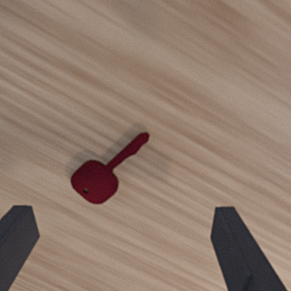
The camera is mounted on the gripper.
The side-to-side move that centers the gripper on the key seen at 103,174 is 16 mm to the left.
The approach-axis offset between the TCP and the key seen at 103,174 is 43 mm.
